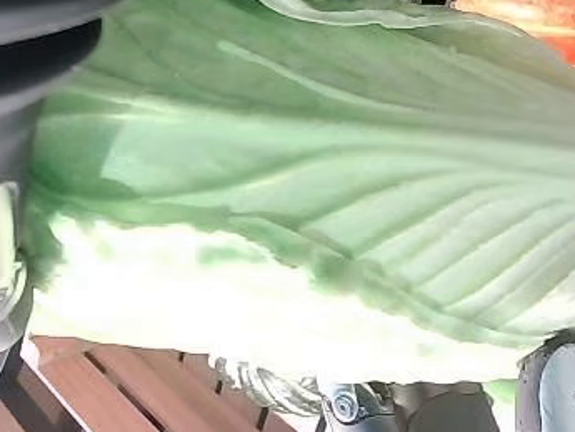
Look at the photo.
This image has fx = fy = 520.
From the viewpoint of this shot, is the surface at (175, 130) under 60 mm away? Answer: no
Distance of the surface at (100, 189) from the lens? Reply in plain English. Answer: I'd estimate 84 mm.
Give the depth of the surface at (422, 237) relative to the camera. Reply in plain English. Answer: I'd estimate 99 mm.
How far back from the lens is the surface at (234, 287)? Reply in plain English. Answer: It's roughly 94 mm from the lens.
